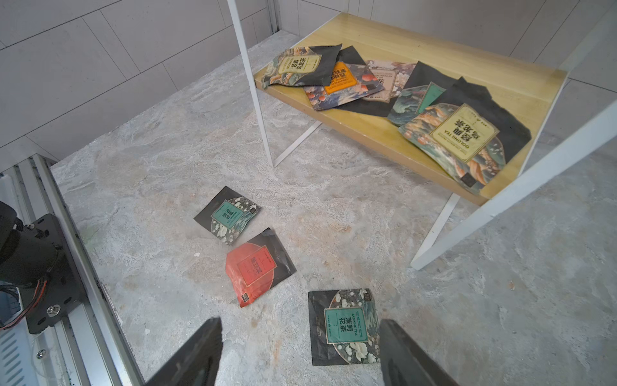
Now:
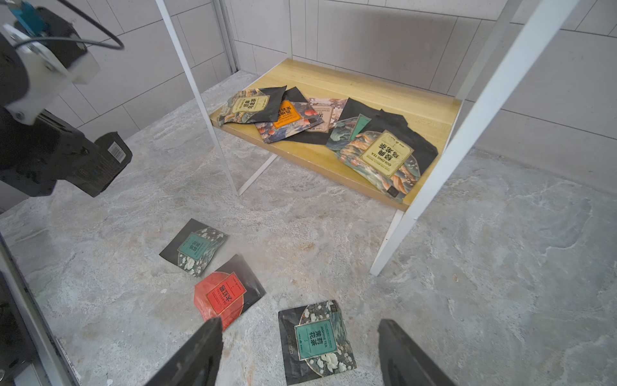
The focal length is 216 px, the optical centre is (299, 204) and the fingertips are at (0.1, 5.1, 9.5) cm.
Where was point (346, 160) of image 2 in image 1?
[411, 137]
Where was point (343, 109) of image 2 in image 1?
[410, 76]
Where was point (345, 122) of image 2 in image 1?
[412, 90]
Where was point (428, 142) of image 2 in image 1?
[520, 122]
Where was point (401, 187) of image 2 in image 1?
[479, 175]
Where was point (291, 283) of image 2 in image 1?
[323, 264]
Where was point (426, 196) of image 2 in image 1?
[519, 191]
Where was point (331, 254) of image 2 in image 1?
[368, 240]
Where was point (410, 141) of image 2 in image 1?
[495, 119]
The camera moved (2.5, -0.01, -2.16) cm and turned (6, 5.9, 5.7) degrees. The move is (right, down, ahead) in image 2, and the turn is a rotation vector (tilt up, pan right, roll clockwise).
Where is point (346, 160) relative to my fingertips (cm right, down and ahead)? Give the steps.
Same point in image 1: (411, 137)
Lens distortion: small
Without the rotation = (411, 137) rotated by (-6, -5.9, -5.7) degrees = (376, 155)
Parallax in x = 376 - 346 = 30 px
Pixels from centre = 376 - 299 = 77 px
Depth = (focal length * move right - pixels from centre * move ahead) / parallax = (216 * 2.5 - 77 * (-2.16)) / 30 = (540 - (-166.32)) / 30 = 706.32 / 30 = 23.5 cm
Right of the camera ~ 5.1 cm
Down from the camera ~ -4.4 cm
From the fingertips = (right, down, depth) - fingertips = (5.1, -4.4, 23.5) - (0.1, 5.1, 9.5) = (5.0, -9.5, 14.0) cm
Between the fingers? no
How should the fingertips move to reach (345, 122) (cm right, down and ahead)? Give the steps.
Same point in image 1: (412, 90)
Lens distortion: small
Without the rotation = (412, 90) rotated by (-6, -5.9, -5.7) degrees = (371, 113)
Parallax in x = 371 - 345 = 26 px
Pixels from centre = 371 - 299 = 72 px
Depth = (focal length * move right - pixels from centre * move ahead) / parallax = (216 * 2.5 - 72 * (-2.16)) / 26 = (540 - (-155.52)) / 26 = 695.52 / 26 = 26.8 cm
Right of the camera ~ 5.7 cm
Down from the camera ~ -9.5 cm
From the fingertips = (right, down, depth) - fingertips = (5.7, -9.5, 26.8) - (0.1, 5.1, 9.5) = (5.6, -14.6, 17.3) cm
Between the fingers? no
